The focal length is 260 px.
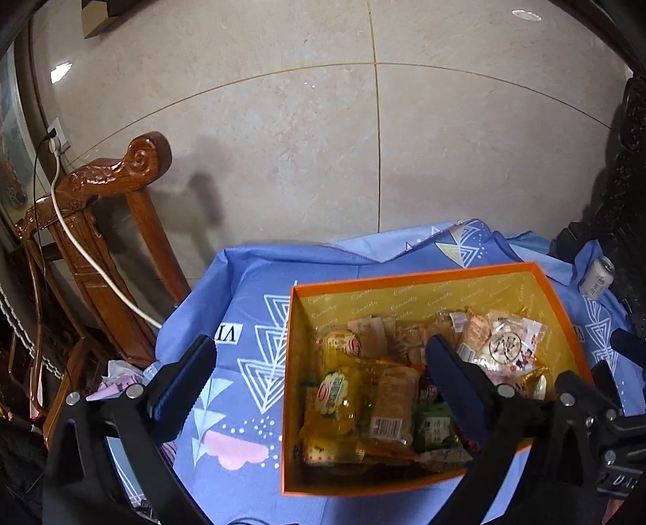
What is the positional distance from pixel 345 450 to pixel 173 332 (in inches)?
12.09

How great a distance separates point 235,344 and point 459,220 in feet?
1.438

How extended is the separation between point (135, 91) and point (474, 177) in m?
0.584

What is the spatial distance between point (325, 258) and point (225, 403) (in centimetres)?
28.7

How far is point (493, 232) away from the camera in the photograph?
1.285 ft

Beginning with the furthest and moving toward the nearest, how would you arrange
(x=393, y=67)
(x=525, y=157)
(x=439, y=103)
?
(x=525, y=157) > (x=439, y=103) > (x=393, y=67)

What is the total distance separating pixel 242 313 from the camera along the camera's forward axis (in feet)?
1.326

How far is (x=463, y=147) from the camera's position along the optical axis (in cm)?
32.1

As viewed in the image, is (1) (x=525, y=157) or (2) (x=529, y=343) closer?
(2) (x=529, y=343)

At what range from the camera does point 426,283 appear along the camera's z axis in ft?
0.937

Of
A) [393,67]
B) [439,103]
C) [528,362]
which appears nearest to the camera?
[528,362]

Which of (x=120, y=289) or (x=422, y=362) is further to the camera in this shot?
(x=120, y=289)

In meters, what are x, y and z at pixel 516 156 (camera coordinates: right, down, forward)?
(0.325, -0.179, 0.311)

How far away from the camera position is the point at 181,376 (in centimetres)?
7.3

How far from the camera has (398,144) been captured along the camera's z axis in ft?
1.099

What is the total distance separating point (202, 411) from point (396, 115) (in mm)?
508

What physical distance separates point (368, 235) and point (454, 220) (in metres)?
0.165

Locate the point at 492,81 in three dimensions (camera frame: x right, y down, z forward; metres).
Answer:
(0.244, -0.262, 0.235)

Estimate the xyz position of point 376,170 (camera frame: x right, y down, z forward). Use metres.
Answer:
(0.082, -0.141, 0.369)

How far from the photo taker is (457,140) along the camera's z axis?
31.6cm

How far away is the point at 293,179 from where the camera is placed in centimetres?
39.0

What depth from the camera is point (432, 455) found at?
0.585ft

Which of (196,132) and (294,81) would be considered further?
(196,132)
